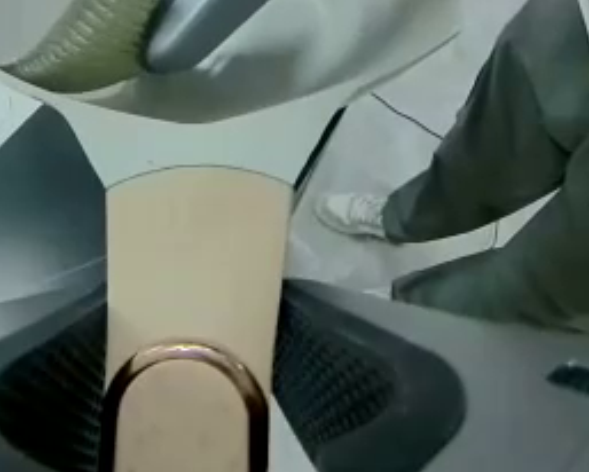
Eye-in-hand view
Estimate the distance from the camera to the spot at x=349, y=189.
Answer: 1.115 m
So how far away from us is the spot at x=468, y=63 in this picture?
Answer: 1.337 m
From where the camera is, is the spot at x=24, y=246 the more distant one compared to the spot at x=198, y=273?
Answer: yes
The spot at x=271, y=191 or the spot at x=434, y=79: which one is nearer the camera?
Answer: the spot at x=271, y=191
